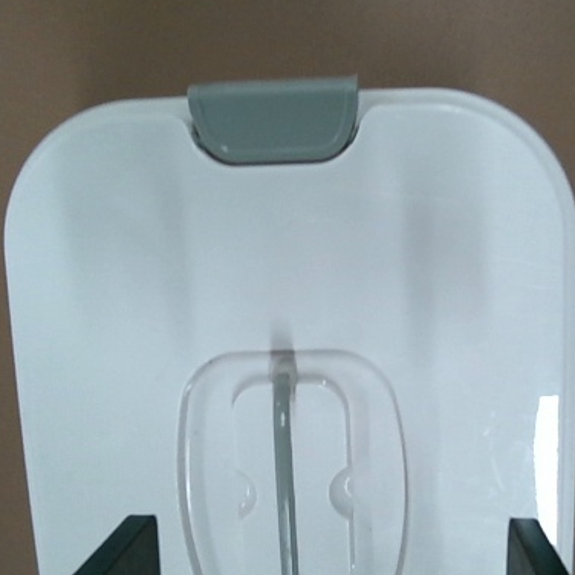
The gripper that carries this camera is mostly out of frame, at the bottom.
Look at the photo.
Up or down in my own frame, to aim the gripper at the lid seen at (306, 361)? You'd move up.
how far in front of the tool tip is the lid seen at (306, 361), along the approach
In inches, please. Around 3.3 in to go.
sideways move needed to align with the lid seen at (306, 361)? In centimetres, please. Best guess: 1.6 cm left.
